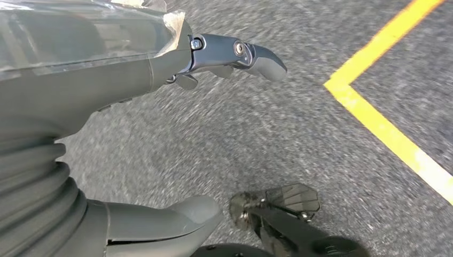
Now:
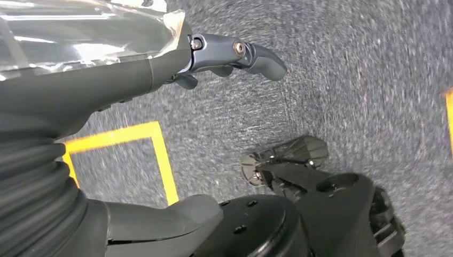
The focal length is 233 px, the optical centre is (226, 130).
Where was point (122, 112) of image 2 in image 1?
[129, 134]
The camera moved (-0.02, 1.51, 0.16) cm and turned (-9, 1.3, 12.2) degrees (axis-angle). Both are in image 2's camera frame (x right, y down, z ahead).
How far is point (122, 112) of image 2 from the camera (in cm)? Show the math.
Same point in image 1: (129, 134)
Lens distortion: small
Corrected for the turn = (129, 134) rotated by (9, -1.3, -12.2) degrees = (122, 119)
Parallax in y = 119 - 112 = 7 px, too small to triangulate
Depth by eye ≈ 44.6 cm
